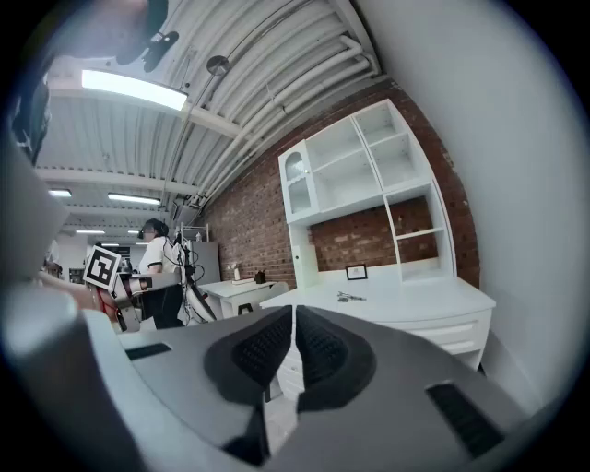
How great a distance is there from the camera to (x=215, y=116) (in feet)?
4.392

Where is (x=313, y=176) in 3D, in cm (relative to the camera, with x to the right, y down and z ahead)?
(12.5, -43.8, 97.5)

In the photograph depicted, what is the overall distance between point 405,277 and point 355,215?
0.606m

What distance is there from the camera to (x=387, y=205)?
0.679 m

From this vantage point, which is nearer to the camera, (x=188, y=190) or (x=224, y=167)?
(x=224, y=167)

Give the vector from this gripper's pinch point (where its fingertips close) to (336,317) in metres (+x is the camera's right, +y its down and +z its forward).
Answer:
(0.033, 0.002, -0.023)

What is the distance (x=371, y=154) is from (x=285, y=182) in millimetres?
688

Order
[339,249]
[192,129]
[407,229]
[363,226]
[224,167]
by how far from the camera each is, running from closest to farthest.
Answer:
[407,229]
[363,226]
[339,249]
[192,129]
[224,167]

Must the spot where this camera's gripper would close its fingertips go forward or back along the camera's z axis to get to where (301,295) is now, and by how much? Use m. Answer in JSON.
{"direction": "forward", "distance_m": 0.716}

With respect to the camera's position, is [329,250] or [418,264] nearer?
[418,264]

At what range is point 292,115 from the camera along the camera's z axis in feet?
4.416

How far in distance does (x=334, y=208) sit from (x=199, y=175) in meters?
3.070

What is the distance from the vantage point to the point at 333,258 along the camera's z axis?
1188mm

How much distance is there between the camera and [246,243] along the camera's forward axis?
200.3cm

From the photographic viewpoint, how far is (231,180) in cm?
241.6

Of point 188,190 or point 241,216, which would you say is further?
point 188,190

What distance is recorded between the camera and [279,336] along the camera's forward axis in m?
0.092

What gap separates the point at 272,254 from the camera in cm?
166.1

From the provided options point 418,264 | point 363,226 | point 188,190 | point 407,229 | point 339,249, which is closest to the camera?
point 418,264

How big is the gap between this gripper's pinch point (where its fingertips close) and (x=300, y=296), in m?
0.765

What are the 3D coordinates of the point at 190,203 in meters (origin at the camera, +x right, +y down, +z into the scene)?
(-2.584, -0.786, 2.836)

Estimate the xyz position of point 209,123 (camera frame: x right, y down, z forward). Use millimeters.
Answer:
(-1120, -1448, 1311)

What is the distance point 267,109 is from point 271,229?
1399 mm

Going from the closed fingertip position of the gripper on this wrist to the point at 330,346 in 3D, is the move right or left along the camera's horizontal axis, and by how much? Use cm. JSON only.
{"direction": "right", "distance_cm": 2.7}

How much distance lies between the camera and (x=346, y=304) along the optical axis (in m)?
0.563

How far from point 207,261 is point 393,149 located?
2982 millimetres

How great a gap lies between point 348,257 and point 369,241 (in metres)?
0.211
